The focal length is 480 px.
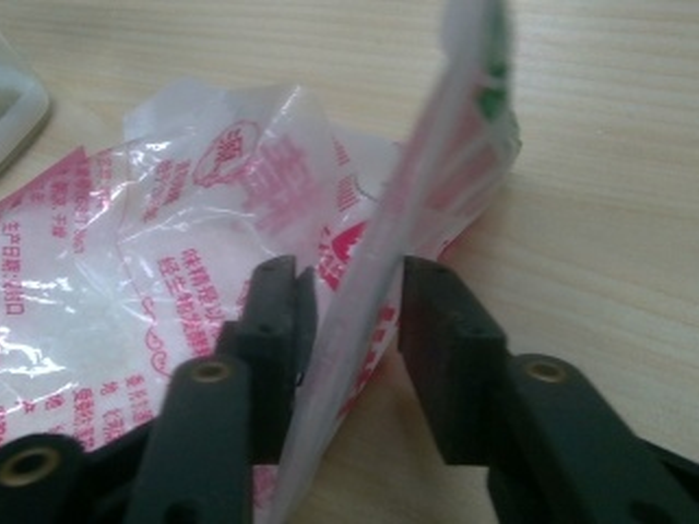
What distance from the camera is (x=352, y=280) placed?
0.096 metres

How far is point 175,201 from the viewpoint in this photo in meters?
0.140

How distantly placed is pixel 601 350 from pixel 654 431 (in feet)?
0.067

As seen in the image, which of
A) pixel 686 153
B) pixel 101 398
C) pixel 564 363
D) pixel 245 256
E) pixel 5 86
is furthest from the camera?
pixel 5 86

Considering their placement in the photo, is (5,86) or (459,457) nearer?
(459,457)

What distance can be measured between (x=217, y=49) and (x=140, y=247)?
0.407 ft

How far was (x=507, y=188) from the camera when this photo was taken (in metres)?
0.153

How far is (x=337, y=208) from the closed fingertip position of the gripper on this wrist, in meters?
0.021

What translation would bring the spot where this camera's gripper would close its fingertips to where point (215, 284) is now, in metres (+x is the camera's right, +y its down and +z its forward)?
(-0.032, -0.001, 0.005)

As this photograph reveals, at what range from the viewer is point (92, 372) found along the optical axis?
0.102 m

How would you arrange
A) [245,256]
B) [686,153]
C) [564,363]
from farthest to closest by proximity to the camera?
1. [686,153]
2. [245,256]
3. [564,363]

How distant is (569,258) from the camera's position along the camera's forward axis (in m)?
0.139

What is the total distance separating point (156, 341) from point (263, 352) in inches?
1.94

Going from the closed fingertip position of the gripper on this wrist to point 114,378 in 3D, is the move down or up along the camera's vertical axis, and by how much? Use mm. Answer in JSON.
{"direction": "down", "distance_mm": 20}

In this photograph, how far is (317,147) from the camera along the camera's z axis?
133 millimetres

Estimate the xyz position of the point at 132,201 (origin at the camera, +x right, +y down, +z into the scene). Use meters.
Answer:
(-0.068, -0.019, 0.142)

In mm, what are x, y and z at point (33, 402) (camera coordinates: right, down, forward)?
(-67, 30, 94)

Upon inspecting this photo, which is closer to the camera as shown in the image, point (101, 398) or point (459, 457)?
point (459, 457)

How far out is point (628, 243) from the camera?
139 mm

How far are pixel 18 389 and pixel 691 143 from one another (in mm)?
196

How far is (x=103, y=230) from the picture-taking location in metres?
0.133

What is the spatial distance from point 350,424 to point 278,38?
0.169 m

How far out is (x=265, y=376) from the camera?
72 millimetres

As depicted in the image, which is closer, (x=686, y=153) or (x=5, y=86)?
(x=686, y=153)

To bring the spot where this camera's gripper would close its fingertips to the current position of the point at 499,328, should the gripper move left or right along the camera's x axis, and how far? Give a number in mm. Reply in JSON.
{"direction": "right", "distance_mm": 24}

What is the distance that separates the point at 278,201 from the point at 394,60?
0.097 metres

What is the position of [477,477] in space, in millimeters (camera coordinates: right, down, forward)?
(29, 50, 113)
